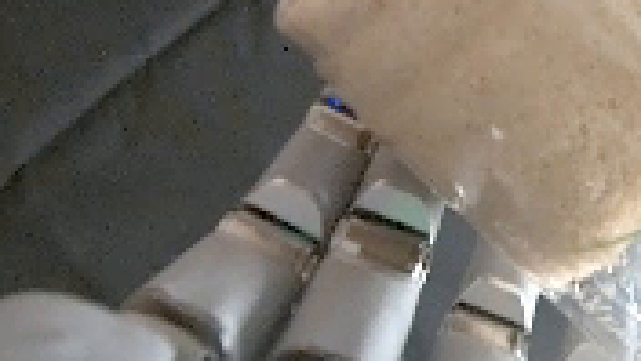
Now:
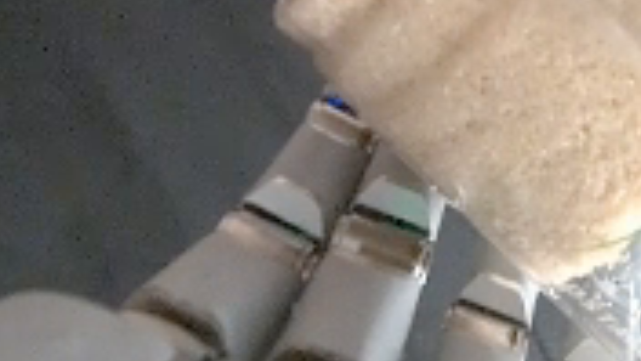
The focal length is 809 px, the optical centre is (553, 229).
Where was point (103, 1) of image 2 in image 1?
[244, 94]
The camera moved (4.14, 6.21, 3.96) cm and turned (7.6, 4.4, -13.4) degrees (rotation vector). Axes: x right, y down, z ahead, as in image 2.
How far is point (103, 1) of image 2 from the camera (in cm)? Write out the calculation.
Same point in image 1: (244, 94)
Lens distortion: small, but non-square pixels can throw off triangulation
Estimated depth ≈ 47.5 cm
